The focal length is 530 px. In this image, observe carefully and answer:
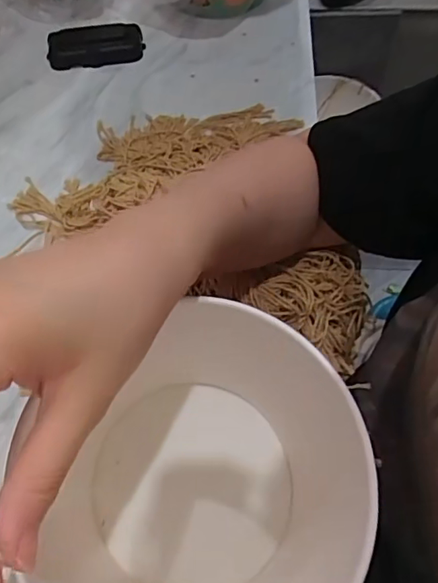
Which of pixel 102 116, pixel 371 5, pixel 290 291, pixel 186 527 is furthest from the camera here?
pixel 371 5

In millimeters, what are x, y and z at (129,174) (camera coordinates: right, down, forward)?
(-82, -107, 474)

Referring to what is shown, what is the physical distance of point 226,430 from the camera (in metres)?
0.371

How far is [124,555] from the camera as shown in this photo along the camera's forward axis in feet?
1.126

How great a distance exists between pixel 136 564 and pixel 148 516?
0.090ft

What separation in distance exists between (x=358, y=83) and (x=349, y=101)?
30 millimetres

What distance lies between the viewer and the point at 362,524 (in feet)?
1.109

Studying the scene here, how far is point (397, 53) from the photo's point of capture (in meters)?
0.776

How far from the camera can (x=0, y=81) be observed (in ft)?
1.856

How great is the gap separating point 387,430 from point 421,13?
59.4 centimetres

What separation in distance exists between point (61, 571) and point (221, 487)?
0.109m

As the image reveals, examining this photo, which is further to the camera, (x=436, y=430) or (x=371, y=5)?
(x=371, y=5)

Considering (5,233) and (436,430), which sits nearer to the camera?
(436,430)

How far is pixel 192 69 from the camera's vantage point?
57.5cm

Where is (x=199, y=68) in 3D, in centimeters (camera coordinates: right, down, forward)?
(-2.2, -25.0, 57.7)

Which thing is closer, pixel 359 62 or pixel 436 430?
pixel 436 430

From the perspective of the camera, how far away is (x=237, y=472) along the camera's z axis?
1.194 feet

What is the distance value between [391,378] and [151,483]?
8.88 inches

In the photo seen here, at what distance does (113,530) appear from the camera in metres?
0.350

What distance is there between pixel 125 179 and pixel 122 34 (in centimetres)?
22.0

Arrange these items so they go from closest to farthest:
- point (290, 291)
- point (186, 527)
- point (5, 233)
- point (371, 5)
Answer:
1. point (186, 527)
2. point (290, 291)
3. point (5, 233)
4. point (371, 5)

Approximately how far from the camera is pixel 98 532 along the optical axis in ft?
1.146

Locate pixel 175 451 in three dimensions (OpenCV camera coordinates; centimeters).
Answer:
(-3.0, 10.7, 36.5)
